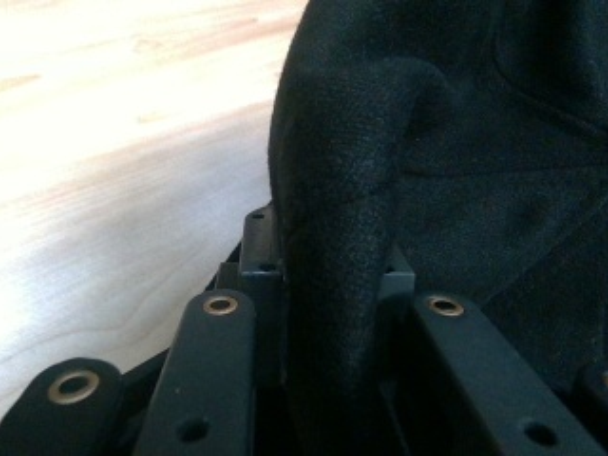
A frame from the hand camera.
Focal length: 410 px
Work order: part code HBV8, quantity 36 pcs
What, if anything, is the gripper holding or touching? It is gripping a fold of dark fabric.
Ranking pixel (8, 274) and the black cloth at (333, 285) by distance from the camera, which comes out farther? pixel (8, 274)
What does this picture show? A close-up view from a gripper with dark fabric bunched up between its jaws, above a light wood-grain surface.
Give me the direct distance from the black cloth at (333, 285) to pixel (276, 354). ~0.022 m
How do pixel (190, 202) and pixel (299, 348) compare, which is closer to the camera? pixel (299, 348)
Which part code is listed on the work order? HBV8
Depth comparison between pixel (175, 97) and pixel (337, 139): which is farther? pixel (175, 97)
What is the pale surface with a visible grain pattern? A wooden surface
